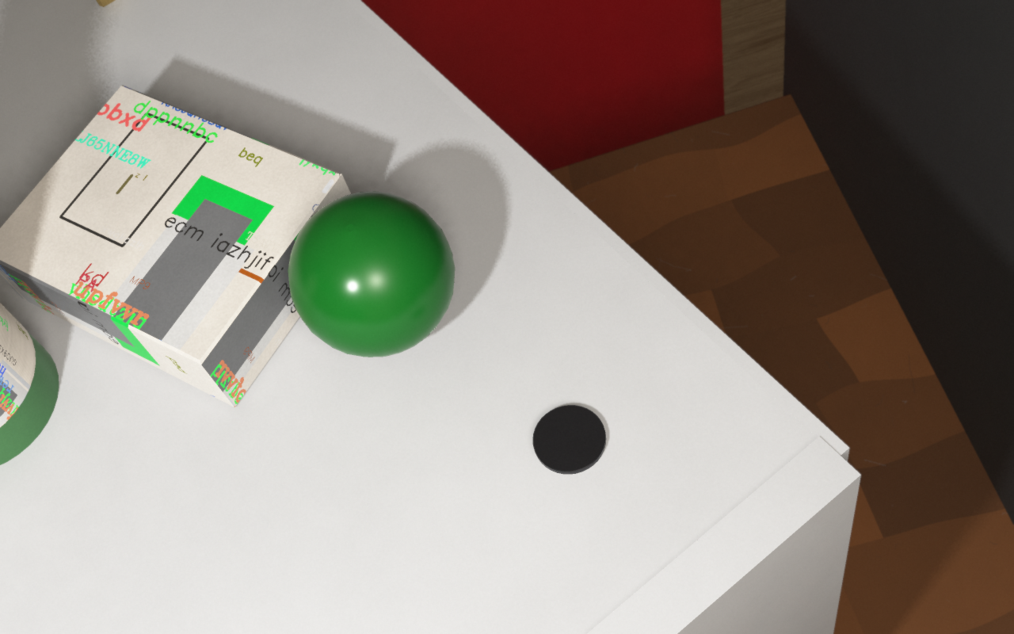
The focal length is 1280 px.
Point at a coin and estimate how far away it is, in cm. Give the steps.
Position in the image: (569, 439)
Endpoints: (532, 439), (605, 439)
Size in the image = 605 − 532 = 73 px
Physical size ≈ 2.0 cm
Depth = focal length × physical size / size in the image = 1280 × 2.0 / 73 = 35.1 cm
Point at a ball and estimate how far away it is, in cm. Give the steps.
Position in the image: (371, 274)
Endpoints: (325, 343), (417, 205)
Size in the image = √((417 − 325)² + (343 − 205)²) = 166 px
Physical size ≈ 4.5 cm
Depth = focal length × physical size / size in the image = 1280 × 4.5 / 166 = 34.7 cm
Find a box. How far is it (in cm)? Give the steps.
Position in the image: (169, 240)
Endpoints: (113, 344), (224, 127)
Size in the image = √((224 − 113)² + (344 − 127)²) = 244 px
Physical size ≈ 7.3 cm
Depth = focal length × physical size / size in the image = 1280 × 7.3 / 244 = 38.3 cm
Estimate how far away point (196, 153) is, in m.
0.39
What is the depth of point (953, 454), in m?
0.66
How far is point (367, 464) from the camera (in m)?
0.36
